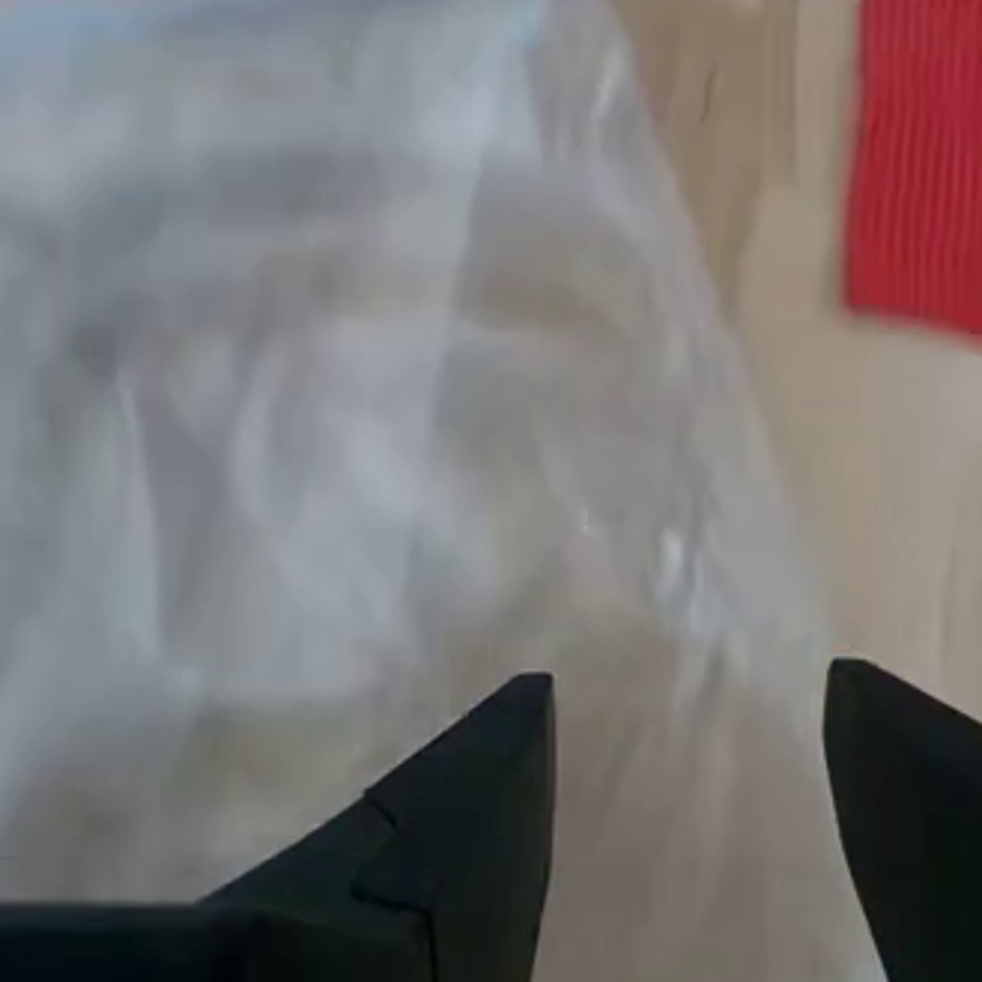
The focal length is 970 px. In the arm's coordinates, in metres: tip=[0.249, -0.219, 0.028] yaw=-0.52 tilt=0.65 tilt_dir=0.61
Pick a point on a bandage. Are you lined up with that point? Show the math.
Bandage: pixel (974, 165)
Where the gripper would land if lowered vertically: (589, 728)
Gap right in the image ≈ 0.074 m
Gap up in the image ≈ 0.106 m
Image right, in the arm's axes = (cos(yaw), sin(yaw)) = (cos(-0.52), sin(-0.52)) = (0.868, -0.497)
Image up, in the arm's axes = (-sin(yaw), cos(yaw)) = (0.497, 0.868)
Move = gap right × image right + gap up × image up = 0.074 × (0.868, -0.497) + 0.106 × (0.497, 0.868) = (0.117, 0.055) m
New position = tip + move = (0.249, -0.219) + (0.117, 0.055) = (0.366, -0.164) m
Length of the move = √(0.117² + 0.055²) = 0.129 m
Lined up (within 0.02 m)? 0.129 ≥ 0.02, so no
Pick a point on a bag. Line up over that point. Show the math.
Bag: pixel (174, 449)
Where the gripper would land if lowered vertically: (589, 728)
Gap right in the image ≈ -0.060 m
Gap up in the image ≈ 0.038 m
Image right, in the arm's axes = (cos(yaw), sin(yaw)) = (cos(-0.52), sin(-0.52)) = (0.868, -0.497)
Image up, in the arm's axes = (-sin(yaw), cos(yaw)) = (0.497, 0.868)
Move = gap right × image right + gap up × image up = -0.060 × (0.868, -0.497) + 0.038 × (0.497, 0.868) = (-0.033, 0.063) m
New position = tip + move = (0.249, -0.219) + (-0.033, 0.063) = (0.216, -0.156) m
Length of the move = √((-0.033)² + 0.063²) = 0.071 m
Lined up before the move (within 0.02 m)? 0.071 ≥ 0.02, so no
